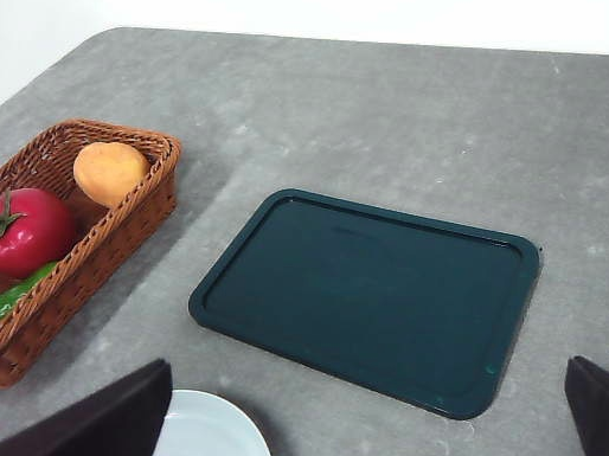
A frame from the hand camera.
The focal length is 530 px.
Operator: In this image, is the dark tray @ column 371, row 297 less than 19 cm from the tips of the fingers?
A: Yes B: No
Robot: B
